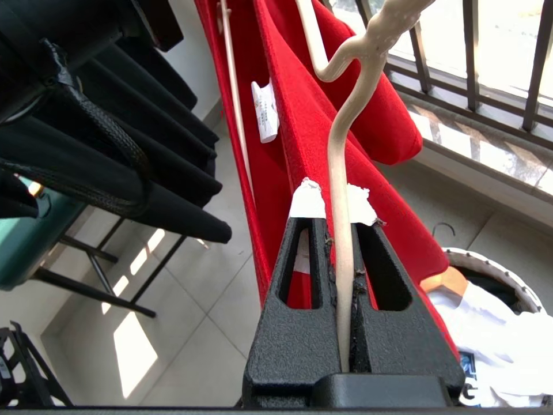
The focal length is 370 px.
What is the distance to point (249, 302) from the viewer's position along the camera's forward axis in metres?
1.385

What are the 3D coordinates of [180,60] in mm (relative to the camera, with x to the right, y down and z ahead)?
(-400, -614, 1587)

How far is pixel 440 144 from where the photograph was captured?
963mm

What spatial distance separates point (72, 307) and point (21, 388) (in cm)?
156.7

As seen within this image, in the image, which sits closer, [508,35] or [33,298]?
[508,35]

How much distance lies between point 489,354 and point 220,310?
0.993m

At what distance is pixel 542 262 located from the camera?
956 mm

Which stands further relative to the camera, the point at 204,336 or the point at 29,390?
the point at 204,336

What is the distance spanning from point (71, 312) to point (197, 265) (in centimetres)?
79.5

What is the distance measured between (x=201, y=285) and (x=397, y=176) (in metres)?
0.878

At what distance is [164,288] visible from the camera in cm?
163.2

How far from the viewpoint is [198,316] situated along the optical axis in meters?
1.479

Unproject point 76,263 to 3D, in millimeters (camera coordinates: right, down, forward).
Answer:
(-948, 265, 1818)

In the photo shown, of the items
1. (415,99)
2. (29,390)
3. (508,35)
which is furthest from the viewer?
(415,99)

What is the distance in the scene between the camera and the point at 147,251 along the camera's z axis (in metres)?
1.763

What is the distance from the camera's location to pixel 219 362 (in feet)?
4.421

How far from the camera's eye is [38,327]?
6.097 feet
